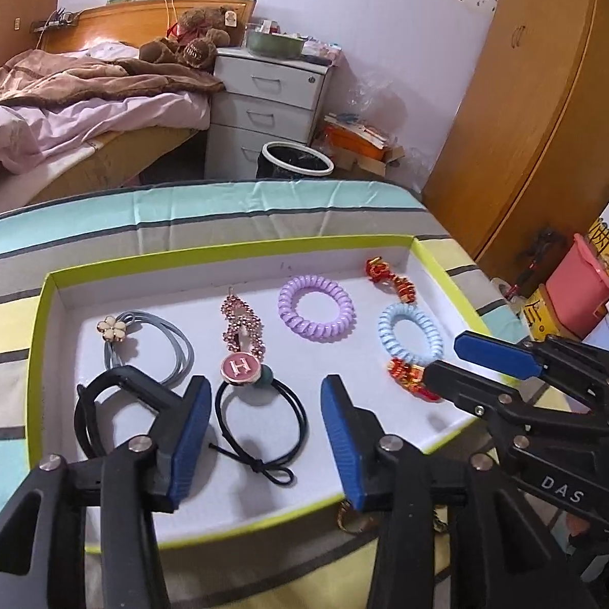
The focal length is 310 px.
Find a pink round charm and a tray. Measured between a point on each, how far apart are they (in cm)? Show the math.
Pink round charm: at (241, 368), depth ≈ 15.7 cm
Tray: at (182, 287), depth ≈ 19.9 cm
Offset across the image ≈ 6.1 cm
Depth offset = 19.9 − 15.7 = 4.2 cm
Distance = √(offset across the image² + depth offset²) = √(6.1² + 4.2²) = 7.4 cm
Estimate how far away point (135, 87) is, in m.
0.717
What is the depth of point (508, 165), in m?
0.647
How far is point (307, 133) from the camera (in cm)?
101.2
